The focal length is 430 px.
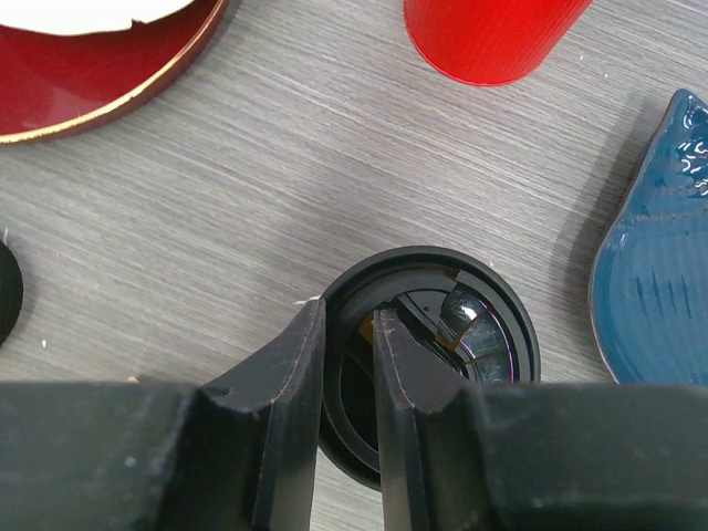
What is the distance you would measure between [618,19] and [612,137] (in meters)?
0.086

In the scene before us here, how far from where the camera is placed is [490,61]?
0.260 meters

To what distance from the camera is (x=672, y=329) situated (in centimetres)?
26.7

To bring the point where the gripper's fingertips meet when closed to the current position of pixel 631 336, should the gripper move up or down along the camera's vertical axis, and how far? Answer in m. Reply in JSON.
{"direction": "down", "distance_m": 0.024}

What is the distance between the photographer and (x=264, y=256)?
26.4cm

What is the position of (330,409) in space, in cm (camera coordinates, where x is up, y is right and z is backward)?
(-4.9, -0.9, -14.6)

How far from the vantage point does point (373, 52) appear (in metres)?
0.282

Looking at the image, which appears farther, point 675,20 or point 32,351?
point 675,20

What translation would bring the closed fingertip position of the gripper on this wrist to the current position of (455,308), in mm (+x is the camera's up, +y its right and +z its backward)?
(3, 38, -5)

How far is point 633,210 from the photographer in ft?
0.842

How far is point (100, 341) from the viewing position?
0.253m

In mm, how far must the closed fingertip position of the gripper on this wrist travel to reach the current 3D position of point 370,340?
12

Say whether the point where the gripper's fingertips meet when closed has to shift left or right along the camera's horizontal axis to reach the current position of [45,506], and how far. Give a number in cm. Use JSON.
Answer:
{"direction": "left", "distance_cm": 1.8}

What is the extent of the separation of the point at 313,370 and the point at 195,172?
19.0cm

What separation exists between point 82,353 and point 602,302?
30.2 centimetres

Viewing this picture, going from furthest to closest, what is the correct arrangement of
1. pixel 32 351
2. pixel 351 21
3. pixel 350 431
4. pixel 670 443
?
pixel 351 21 → pixel 32 351 → pixel 350 431 → pixel 670 443

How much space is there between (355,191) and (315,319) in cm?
15.6

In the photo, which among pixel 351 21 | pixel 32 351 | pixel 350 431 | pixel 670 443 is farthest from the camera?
pixel 351 21

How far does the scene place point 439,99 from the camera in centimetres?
28.2

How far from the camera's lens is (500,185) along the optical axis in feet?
0.917

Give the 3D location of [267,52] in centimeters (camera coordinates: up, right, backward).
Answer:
(13.7, -5.7, -27.7)

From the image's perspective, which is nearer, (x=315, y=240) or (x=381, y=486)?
(x=381, y=486)

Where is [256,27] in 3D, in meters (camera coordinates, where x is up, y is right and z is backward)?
(0.154, -0.065, -0.279)

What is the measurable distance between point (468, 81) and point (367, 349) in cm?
20.9

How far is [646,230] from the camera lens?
0.261 m

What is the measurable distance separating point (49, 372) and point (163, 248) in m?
0.096

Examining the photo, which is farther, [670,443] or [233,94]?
[233,94]
